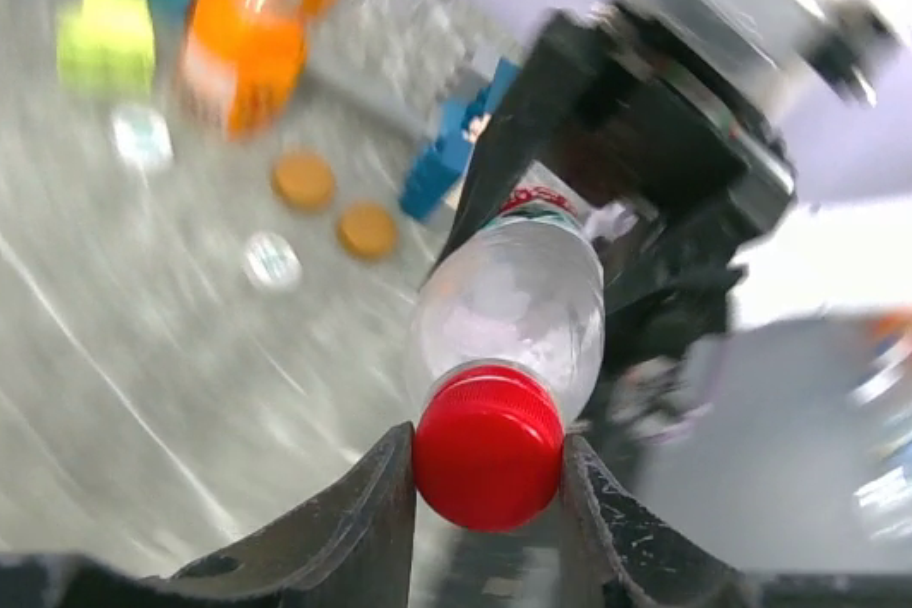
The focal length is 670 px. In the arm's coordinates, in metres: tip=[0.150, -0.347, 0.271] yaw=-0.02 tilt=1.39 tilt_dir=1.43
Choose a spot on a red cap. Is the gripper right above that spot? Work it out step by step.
Red cap: pixel (491, 434)
Going straight down, the gripper lands at: (494, 445)
Error right in the picture ≈ -0.009 m
Error up in the picture ≈ -0.004 m
Picture right, in the arm's axes = (cos(yaw), sin(yaw)) = (cos(-0.02), sin(-0.02)) = (1.000, -0.020)
Picture up, in the arm's axes = (-sin(yaw), cos(yaw)) = (0.020, 1.000)
Move = error right · picture right + error up · picture up = -0.009 · (1.000, -0.020) + (-0.004) · (0.020, 1.000) = (-0.009, -0.004) m
Target = tip + move = (0.150, -0.347) + (-0.009, -0.004) = (0.141, -0.351) m
Distance to move = √((-0.009)² + (-0.004)²) = 0.010 m
Lined up (within 0.02 m)? 0.010 < 0.02, so yes
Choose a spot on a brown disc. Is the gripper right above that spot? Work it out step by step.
Brown disc: pixel (304, 180)
Going straight down, the gripper lands at: (494, 445)
Error right in the picture ≈ -0.012 m
Error up in the picture ≈ 0.247 m
Picture right, in the arm's axes = (cos(yaw), sin(yaw)) = (cos(-0.02), sin(-0.02)) = (1.000, -0.020)
Picture up, in the arm's axes = (-sin(yaw), cos(yaw)) = (0.020, 1.000)
Move = error right · picture right + error up · picture up = -0.012 · (1.000, -0.020) + 0.247 · (0.020, 1.000) = (-0.007, 0.247) m
Target = tip + move = (0.150, -0.347) + (-0.007, 0.247) = (0.143, -0.100) m
Distance to move = √((-0.007)² + 0.247²) = 0.247 m
Lined up (within 0.02 m)? 0.247 ≥ 0.02, so no
